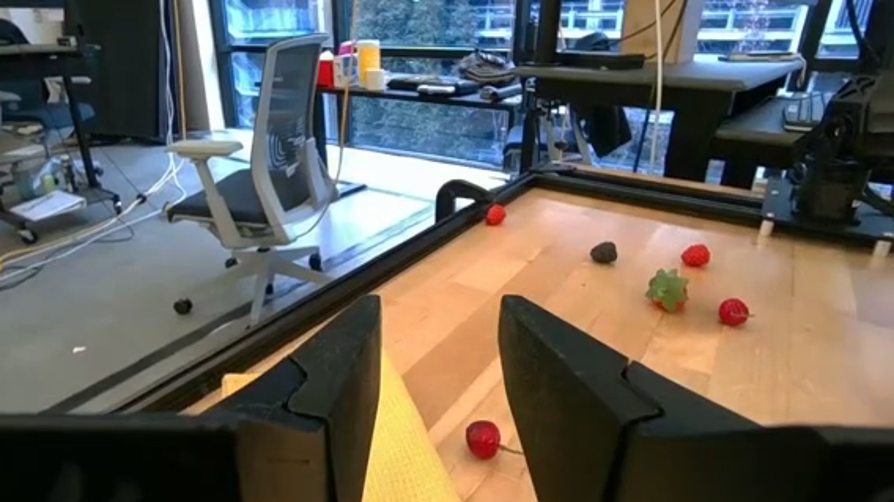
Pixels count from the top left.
Putting the strawberry at (668, 287) into the spot the red berry at (482, 436) currently occupies means moving it which way in the image, right or left? Answer: left
Sweeping your gaze down the frame from its upper edge, which would you notice first, the red berry at (482, 436) or the strawberry at (668, 287)? Answer: the strawberry
To bring the strawberry at (668, 287) into the middle of the view after focusing on the red berry at (482, 436), should I tell the operator to pan right or left? Answer: right
To make the red berry at (482, 436) as far from the camera as the strawberry at (668, 287), which way would the red berry at (482, 436) need to move, toward the camera or away from the camera? Answer: away from the camera
